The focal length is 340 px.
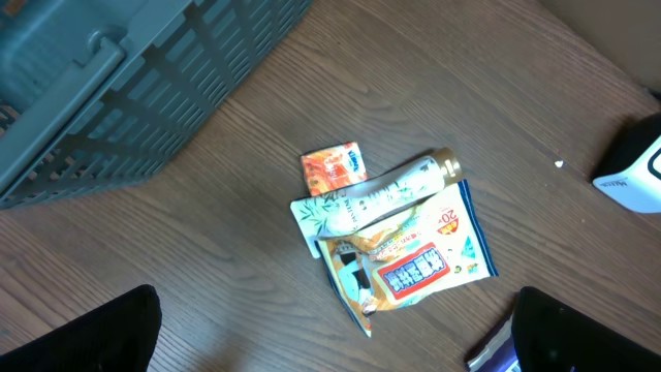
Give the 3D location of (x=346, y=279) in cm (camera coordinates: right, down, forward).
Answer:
(1.6, 10.5, 38.4)

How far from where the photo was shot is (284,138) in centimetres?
44.0

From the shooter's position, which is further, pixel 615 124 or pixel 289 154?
pixel 615 124

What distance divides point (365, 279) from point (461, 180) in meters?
0.182

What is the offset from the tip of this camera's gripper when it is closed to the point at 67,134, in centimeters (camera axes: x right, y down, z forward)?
(-15.7, -6.5, 10.3)

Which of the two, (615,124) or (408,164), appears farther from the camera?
(615,124)

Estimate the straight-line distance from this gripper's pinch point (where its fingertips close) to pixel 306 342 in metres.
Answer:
0.383

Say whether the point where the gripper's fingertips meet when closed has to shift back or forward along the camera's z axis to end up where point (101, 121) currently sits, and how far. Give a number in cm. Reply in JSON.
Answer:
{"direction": "forward", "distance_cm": 12.2}

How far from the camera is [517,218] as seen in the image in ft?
1.529

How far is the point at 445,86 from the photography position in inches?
18.18

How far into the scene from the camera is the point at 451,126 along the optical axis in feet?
1.513

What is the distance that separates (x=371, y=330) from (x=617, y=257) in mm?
371

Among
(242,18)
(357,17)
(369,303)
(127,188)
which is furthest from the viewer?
(357,17)

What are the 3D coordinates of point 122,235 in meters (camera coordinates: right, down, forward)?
(-0.265, 0.060, 0.419)

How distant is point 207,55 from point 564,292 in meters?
0.539

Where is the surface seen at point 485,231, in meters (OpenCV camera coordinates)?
(0.212, 0.062, 0.462)

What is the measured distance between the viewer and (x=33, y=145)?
180mm

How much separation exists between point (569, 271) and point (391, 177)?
11.71 inches

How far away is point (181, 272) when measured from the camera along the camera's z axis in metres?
0.425

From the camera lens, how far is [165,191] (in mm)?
425

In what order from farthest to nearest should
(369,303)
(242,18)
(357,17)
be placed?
1. (357,17)
2. (369,303)
3. (242,18)

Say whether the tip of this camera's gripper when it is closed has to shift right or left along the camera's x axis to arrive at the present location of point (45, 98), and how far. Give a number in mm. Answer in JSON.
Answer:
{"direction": "left", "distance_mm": 156}

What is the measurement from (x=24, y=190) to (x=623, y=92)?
692mm

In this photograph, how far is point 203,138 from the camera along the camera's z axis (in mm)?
431

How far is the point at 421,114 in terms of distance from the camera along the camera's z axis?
458 millimetres

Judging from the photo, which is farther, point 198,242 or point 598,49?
point 598,49

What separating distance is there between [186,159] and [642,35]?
0.612m
